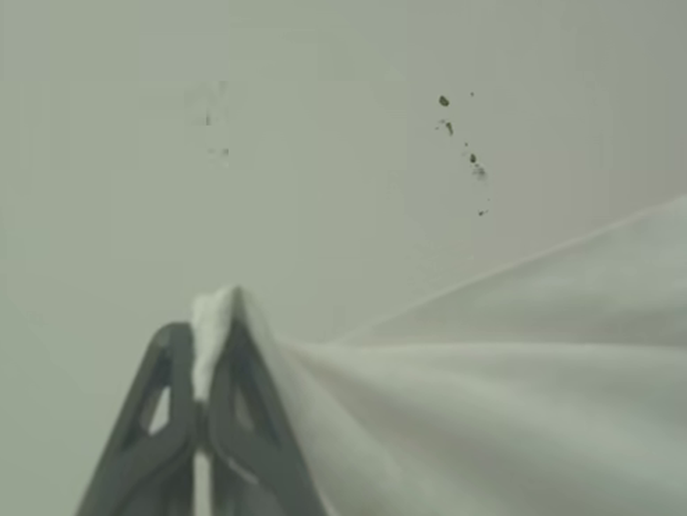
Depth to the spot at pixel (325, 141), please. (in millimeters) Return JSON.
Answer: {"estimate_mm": 288}
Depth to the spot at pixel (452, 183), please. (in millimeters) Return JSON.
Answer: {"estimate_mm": 288}
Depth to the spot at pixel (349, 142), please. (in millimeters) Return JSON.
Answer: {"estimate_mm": 290}
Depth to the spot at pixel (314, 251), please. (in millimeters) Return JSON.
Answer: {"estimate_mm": 270}
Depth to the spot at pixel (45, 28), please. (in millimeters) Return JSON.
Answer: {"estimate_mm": 278}
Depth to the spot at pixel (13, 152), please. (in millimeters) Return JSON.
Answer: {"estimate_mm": 264}
